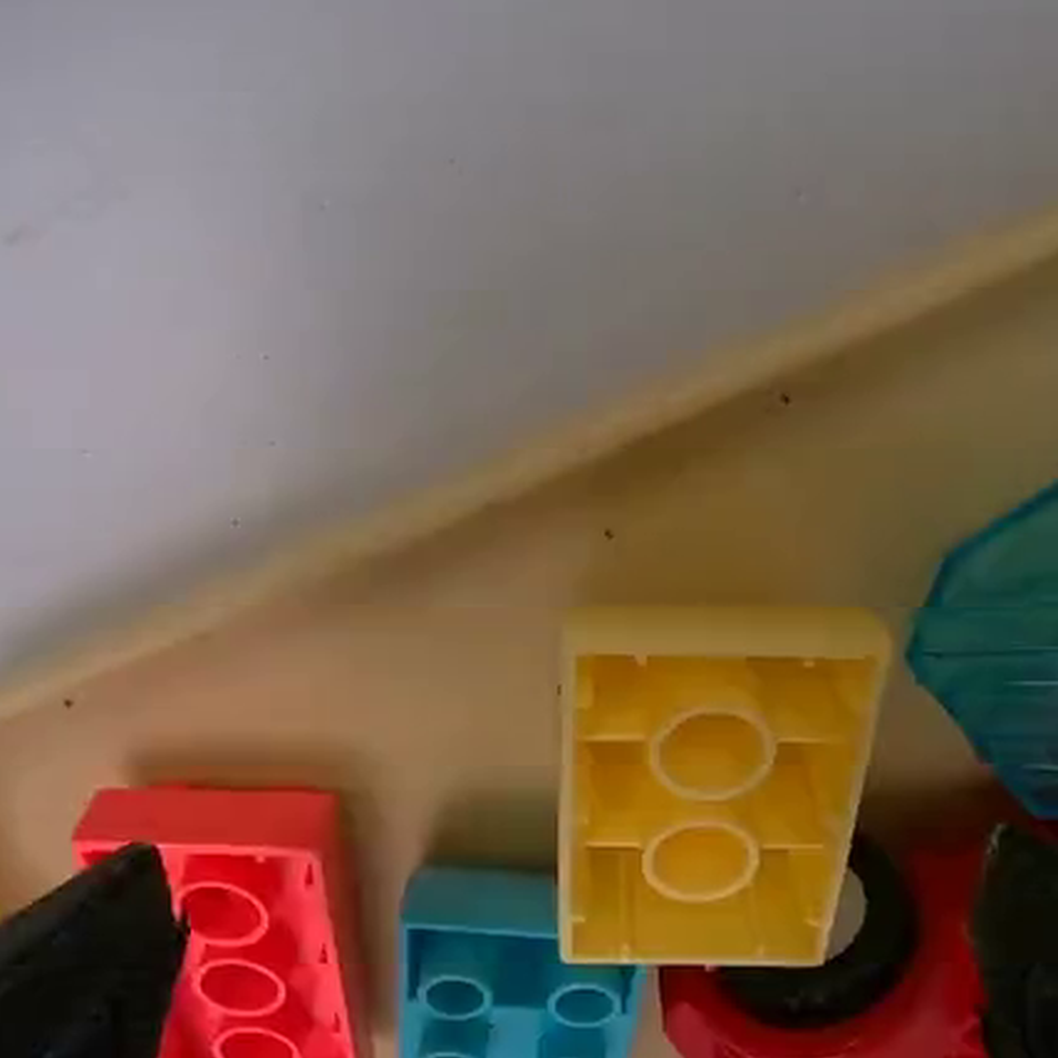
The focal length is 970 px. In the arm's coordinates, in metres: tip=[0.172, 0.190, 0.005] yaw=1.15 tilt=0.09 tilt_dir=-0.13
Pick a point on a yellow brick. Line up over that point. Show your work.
Yellow brick: at (722, 789)
Spot straight below the gripper: (570, 797)
Gap right in the picture: about 0.016 m
Gap up in the picture: about 0.001 m
Picture right, in the arm's axes = (cos(yaw), sin(yaw)) = (cos(1.15), sin(1.15)) = (0.408, 0.913)
Picture up, in the arm's axes = (-sin(yaw), cos(yaw)) = (-0.913, 0.408)
Move = gap right * picture right + gap up * picture up = 0.016 * (0.408, 0.913) + 0.001 * (-0.913, 0.408) = (0.006, 0.015) m
New position = tip + move = (0.172, 0.190) + (0.006, 0.015) = (0.178, 0.205) m
Length of the move = sqrt(0.006^2 + 0.015^2) = 0.016 m
Lined up before the move (within 0.02 m)? 0.016 < 0.02, so yes
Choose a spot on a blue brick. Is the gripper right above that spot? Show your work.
Blue brick: at (511, 1002)
Spot straight below the gripper: (570, 797)
Gap right in the picture: about -0.008 m
Gap up in the picture: about -0.041 m
Picture right, in the arm's axes = (cos(yaw), sin(yaw)) = (cos(1.15), sin(1.15)) = (0.408, 0.913)
Picture up, in the arm's axes = (-sin(yaw), cos(yaw)) = (-0.913, 0.408)
Move = gap right * picture right + gap up * picture up = -0.008 * (0.408, 0.913) + (-0.041) * (-0.913, 0.408) = (0.034, -0.024) m
New position = tip + move = (0.172, 0.190) + (0.034, -0.024) = (0.206, 0.166) m
Length of the move = sqrt(0.034^2 + (-0.024)^2) = 0.042 m
Lined up (within 0.02 m)? 0.042 >= 0.02, so no
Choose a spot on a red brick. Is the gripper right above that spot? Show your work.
Red brick: at (253, 950)
Spot straight below the gripper: (570, 797)
Gap right in the picture: about -0.045 m
Gap up in the picture: about -0.042 m
Picture right, in the arm's axes = (cos(yaw), sin(yaw)) = (cos(1.15), sin(1.15)) = (0.408, 0.913)
Picture up, in the arm's axes = (-sin(yaw), cos(yaw)) = (-0.913, 0.408)
Move = gap right * picture right + gap up * picture up = -0.045 * (0.408, 0.913) + (-0.042) * (-0.913, 0.408) = (0.020, -0.058) m
New position = tip + move = (0.172, 0.190) + (0.020, -0.058) = (0.192, 0.132) m
Length of the move = sqrt(0.020^2 + (-0.058)^2) = 0.061 m
Lined up (within 0.02 m)? 0.061 >= 0.02, so no
